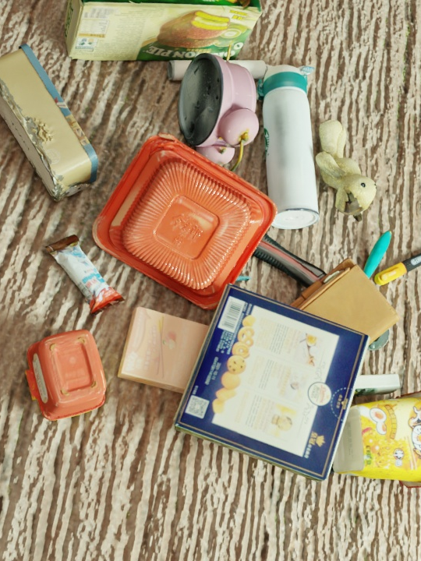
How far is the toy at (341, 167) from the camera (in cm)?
98.1
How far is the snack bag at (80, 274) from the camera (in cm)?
85.0
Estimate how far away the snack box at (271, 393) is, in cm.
82.8
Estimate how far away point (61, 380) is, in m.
0.74
